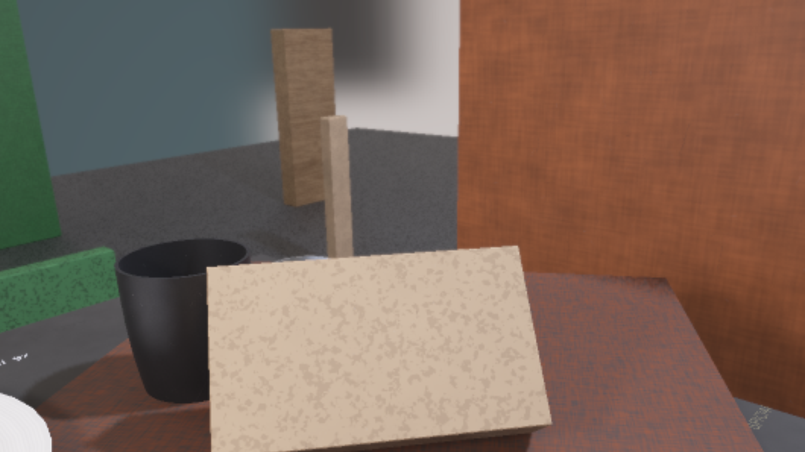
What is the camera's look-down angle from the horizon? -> about 15 degrees
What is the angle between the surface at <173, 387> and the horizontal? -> about 82 degrees
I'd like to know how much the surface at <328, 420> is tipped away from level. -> about 51 degrees
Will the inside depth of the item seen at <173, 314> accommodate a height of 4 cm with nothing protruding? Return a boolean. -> true
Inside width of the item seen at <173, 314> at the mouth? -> about 8 cm
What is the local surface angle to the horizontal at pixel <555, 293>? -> about 0 degrees
